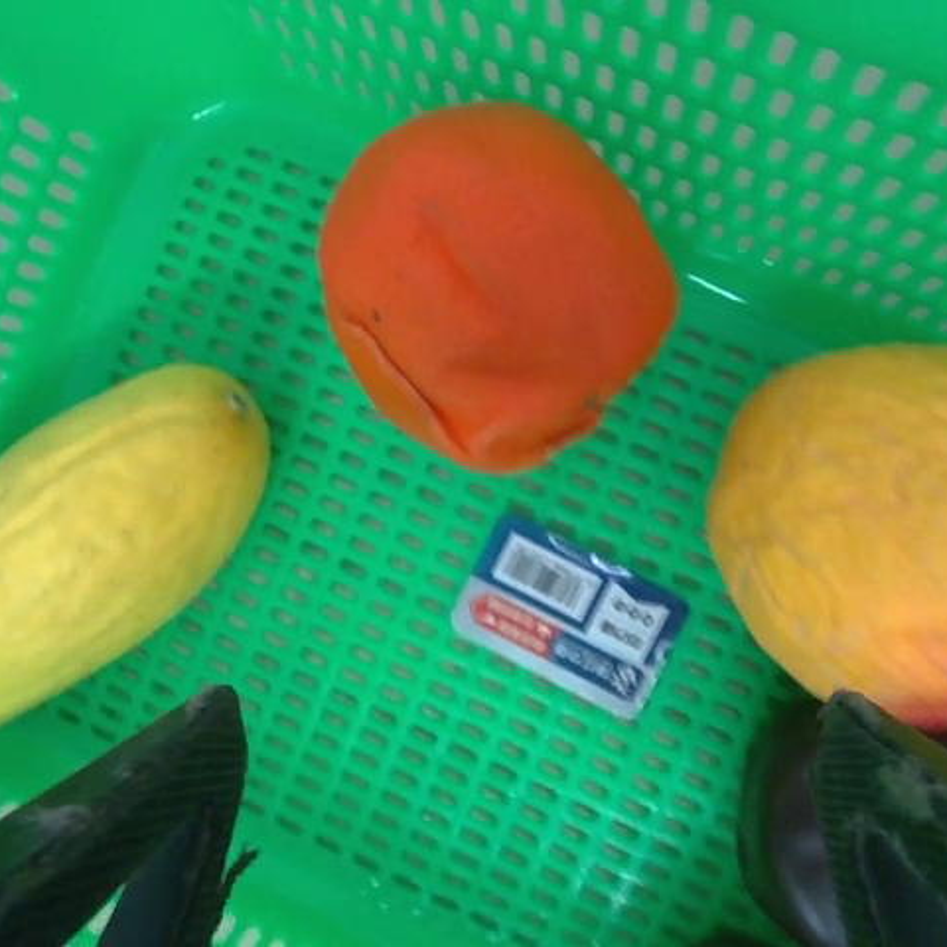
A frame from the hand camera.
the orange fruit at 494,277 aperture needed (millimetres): 64
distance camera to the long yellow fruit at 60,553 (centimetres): 16.2
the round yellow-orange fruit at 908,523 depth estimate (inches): 5.1
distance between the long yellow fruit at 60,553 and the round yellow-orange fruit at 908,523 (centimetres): 16.5
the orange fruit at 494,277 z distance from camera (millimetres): 139
